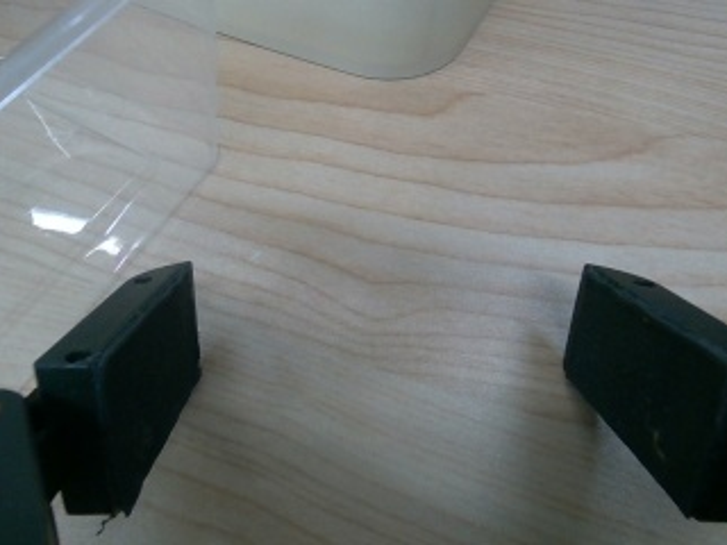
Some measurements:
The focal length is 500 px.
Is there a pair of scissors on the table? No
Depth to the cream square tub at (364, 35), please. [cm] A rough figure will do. 13 cm
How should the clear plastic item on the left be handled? Gently, so it doesn't crack or bend
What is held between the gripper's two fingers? Nothing
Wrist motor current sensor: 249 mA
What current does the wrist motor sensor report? 249 mA
